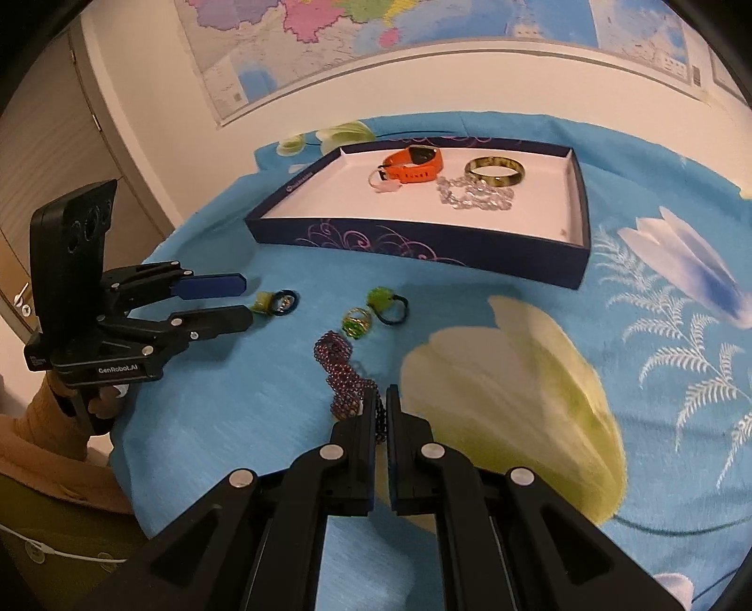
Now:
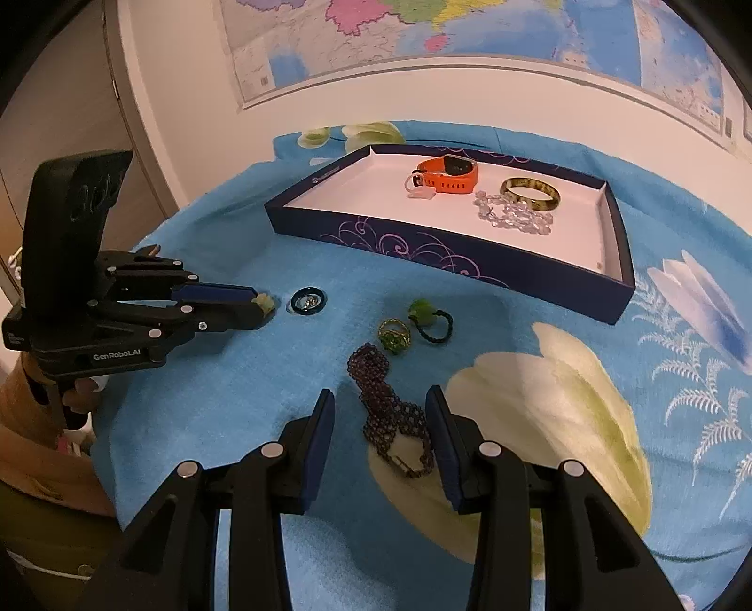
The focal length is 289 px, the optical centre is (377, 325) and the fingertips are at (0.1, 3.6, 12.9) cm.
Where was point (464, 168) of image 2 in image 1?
[427, 157]
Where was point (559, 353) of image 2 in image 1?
[516, 323]
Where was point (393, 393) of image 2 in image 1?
[355, 373]
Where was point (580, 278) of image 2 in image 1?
[537, 247]
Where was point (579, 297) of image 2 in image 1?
[539, 266]
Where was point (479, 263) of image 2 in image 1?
[434, 246]
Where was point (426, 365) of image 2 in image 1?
[385, 346]
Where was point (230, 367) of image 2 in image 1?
[222, 368]
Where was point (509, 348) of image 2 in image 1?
[465, 323]
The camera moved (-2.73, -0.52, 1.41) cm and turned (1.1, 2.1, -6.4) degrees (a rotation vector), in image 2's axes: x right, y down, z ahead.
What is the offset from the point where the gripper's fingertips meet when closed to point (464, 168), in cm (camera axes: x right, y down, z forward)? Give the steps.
Match in image 1: (427, 157)
Lens distortion: too large to triangulate
Estimated depth ~ 26.8 cm
Right of the camera ~ 9.3 cm
Down from the camera ~ -16.8 cm
Offset = (right, down, depth) - fingertips = (9.3, -16.8, 26.8) - (0.1, 3.6, 12.9) = (9.2, -20.4, 13.9) cm
Would closing now pinch that exact spot? no
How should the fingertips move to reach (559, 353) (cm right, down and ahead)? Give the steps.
Match in image 1: (516, 323)
Lens distortion: too large to triangulate
Estimated depth ~ 13.0 cm
Right of the camera ~ 9.5 cm
Down from the camera ~ 1.5 cm
Offset = (right, down, depth) - fingertips = (9.5, 1.5, 13.0) - (0.1, 3.6, 12.9) = (9.4, -2.1, 0.1) cm
Would closing now pinch that exact spot? no
